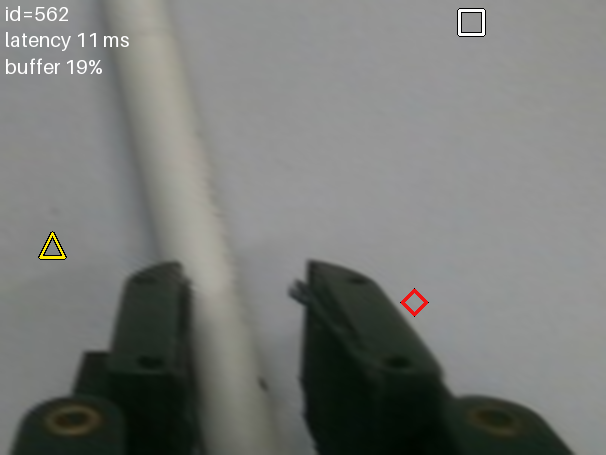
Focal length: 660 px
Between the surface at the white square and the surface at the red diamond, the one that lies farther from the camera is the surface at the white square.
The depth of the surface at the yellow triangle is 11.6 centimetres.
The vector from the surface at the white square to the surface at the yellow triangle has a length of 10.7 centimetres.
